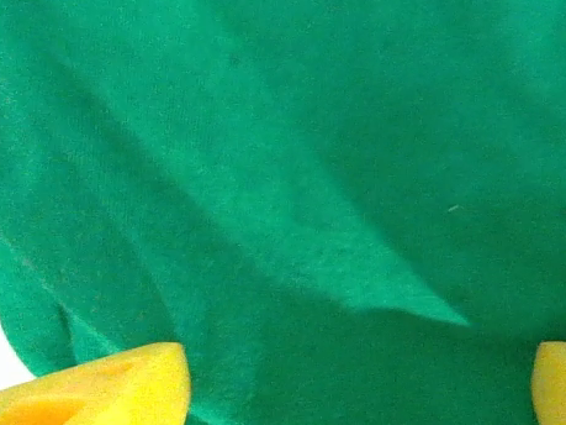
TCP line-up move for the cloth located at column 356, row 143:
left: 0 cm, up: 4 cm
